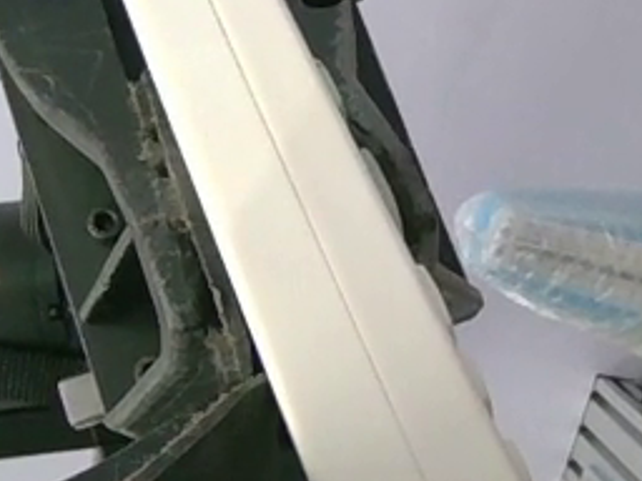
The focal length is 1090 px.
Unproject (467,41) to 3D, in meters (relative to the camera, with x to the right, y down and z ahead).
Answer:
(0.098, -0.130, 0.710)

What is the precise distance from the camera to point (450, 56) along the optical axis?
2.336 feet

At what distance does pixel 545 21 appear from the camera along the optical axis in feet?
2.351

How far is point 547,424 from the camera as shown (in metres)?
0.825

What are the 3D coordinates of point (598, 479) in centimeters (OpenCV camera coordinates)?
(20.9, 18.1, 78.9)

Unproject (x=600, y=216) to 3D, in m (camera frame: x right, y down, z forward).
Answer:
(0.152, -0.013, 0.573)

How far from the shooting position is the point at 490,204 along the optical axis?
573 millimetres

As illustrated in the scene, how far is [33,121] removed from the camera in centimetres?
21.8

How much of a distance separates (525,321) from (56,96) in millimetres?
633

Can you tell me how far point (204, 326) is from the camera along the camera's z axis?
0.163 meters

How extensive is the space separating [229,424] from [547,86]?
0.636 m

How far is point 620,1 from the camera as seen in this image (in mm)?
724

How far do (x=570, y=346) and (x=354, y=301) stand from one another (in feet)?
2.352

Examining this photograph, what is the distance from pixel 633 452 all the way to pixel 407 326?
2.255 feet

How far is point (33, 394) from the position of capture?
301 millimetres

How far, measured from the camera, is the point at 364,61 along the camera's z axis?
206 mm

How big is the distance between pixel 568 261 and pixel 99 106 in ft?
1.359
